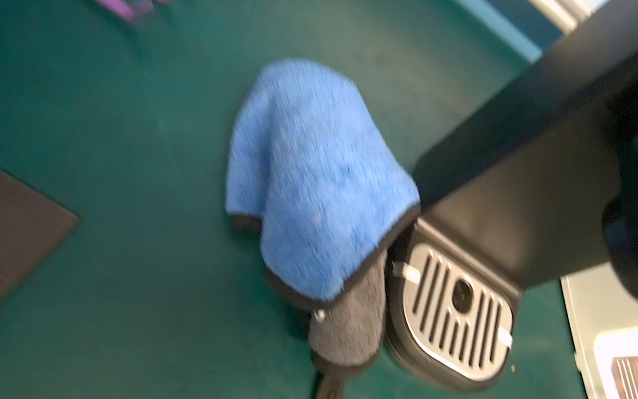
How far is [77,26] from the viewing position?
224 mm

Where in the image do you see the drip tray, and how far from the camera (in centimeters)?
(459, 327), 21.3 centimeters

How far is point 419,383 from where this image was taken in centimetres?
21.7

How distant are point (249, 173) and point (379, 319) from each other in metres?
0.106

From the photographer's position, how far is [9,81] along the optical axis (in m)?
0.202

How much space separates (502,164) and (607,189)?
0.055m

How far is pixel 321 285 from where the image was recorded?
151mm

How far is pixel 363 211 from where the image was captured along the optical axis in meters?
0.163

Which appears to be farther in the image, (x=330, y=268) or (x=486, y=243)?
(x=486, y=243)

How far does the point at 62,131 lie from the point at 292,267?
142 millimetres

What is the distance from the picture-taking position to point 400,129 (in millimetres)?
291

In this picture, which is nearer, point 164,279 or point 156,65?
point 164,279

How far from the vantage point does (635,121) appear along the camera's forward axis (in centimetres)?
12.4

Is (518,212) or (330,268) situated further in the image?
(518,212)

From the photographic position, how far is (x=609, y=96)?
127 mm

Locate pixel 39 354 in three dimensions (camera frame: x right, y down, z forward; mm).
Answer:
(-119, 63, 167)

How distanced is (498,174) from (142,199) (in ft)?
0.648

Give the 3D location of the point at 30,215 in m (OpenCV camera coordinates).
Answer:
(-0.131, 0.008, 0.182)
